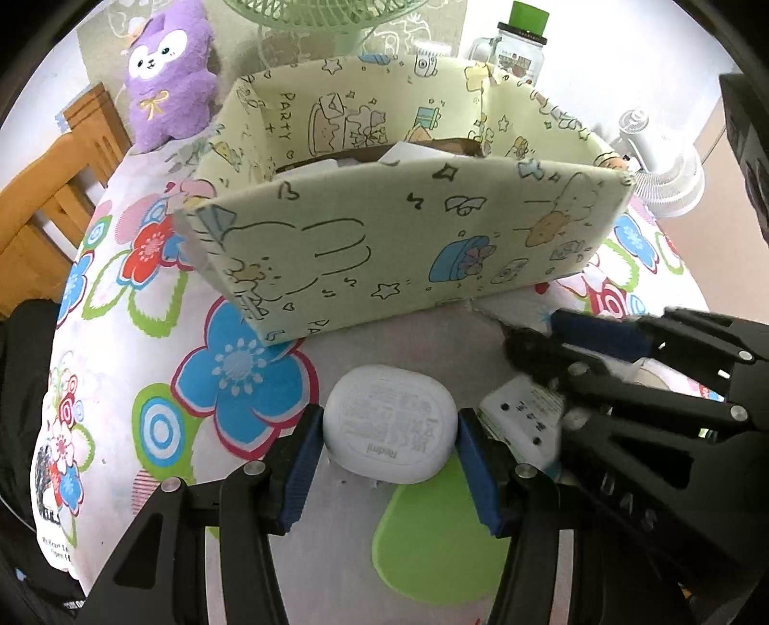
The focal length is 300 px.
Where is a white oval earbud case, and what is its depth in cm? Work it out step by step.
Pixel: (389, 426)
Edge pixels: (324, 410), (455, 439)
Span in the image = sqrt((455 - 324)^2 + (439 - 410)^2) = 134 px
True span ≈ 5.0 cm
Depth = focal length * true span / span in the image = 300 * 5.0 / 134 = 11.2 cm
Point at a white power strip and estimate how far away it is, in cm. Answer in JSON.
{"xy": [524, 424], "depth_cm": 11.5}
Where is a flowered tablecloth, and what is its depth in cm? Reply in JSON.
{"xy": [158, 384], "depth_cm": 13.5}
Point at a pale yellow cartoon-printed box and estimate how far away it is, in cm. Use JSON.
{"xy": [409, 240], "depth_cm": 9.8}
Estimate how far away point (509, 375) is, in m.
0.153
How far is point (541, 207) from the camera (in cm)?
9.6
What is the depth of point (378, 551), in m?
0.109
